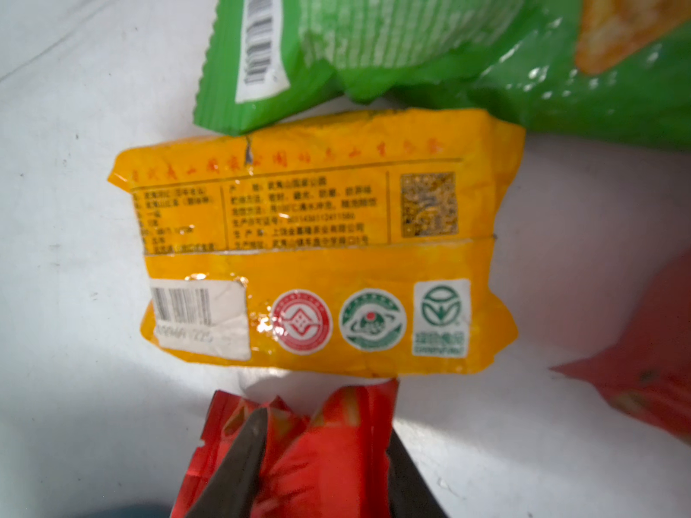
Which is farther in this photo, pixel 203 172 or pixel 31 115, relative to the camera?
pixel 31 115

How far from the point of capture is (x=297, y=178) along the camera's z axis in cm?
6.6

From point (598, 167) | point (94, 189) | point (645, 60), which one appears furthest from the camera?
point (94, 189)

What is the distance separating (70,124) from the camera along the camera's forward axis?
4.00 inches

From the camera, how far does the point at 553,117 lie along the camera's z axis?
65mm

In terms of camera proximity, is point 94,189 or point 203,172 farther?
point 94,189

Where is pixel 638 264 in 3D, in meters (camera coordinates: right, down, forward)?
(0.073, 0.001, 0.079)

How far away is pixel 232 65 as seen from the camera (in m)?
0.064

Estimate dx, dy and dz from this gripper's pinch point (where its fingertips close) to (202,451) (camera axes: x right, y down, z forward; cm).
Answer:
(-3.7, 0.6, -0.7)

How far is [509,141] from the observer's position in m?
0.066

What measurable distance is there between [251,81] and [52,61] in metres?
0.101

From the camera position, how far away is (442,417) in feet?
0.311

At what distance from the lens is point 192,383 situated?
11.0cm

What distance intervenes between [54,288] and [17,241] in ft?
0.085

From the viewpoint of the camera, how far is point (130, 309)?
0.109 m

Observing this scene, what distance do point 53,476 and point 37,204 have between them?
127mm

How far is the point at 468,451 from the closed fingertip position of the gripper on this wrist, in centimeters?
4.6

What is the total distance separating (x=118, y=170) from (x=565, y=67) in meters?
0.105

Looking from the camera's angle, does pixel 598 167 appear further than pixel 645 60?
Yes

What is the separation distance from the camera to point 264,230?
6.8cm

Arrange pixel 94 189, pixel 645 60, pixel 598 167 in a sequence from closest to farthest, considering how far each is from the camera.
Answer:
1. pixel 645 60
2. pixel 598 167
3. pixel 94 189

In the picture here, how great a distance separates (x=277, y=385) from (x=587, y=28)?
0.380 feet

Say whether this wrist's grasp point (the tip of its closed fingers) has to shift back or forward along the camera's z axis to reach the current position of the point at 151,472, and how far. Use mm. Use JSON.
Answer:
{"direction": "forward", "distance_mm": 26}

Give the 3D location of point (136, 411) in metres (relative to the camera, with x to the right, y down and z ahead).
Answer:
(-0.090, 0.061, 0.117)

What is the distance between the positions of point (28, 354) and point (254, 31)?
0.551 ft

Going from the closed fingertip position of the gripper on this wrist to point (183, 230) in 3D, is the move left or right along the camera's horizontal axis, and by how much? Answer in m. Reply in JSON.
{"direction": "left", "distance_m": 0.034}

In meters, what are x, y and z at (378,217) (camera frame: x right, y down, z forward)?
(0.007, -0.008, 0.064)
